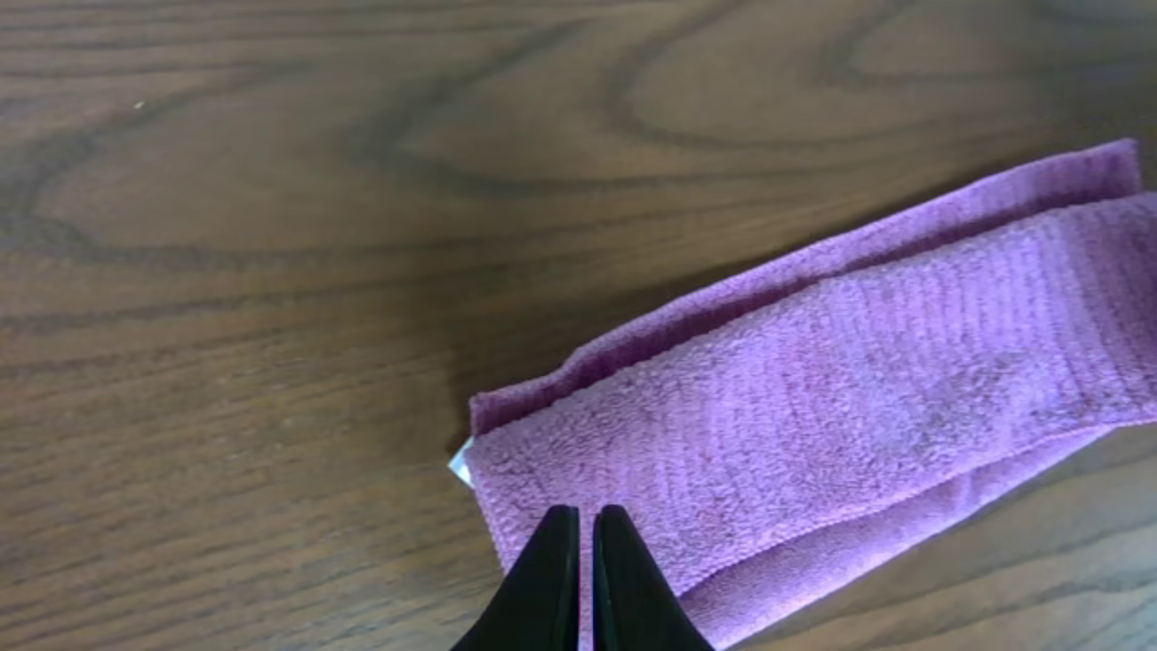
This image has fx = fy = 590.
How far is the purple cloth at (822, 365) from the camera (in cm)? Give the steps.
Real size ≈ 11.2 cm
Endpoints: (773, 263), (910, 546)
Size in pixels = sqrt((910 - 773)^2 + (546 - 263)^2) = 314 px
Distance = focal length * real size / size in pixels = 590 * 11.2 / 314 = 21.0 cm
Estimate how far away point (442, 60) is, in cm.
22.3
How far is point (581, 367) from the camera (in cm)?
20.1
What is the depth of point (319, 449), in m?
0.184
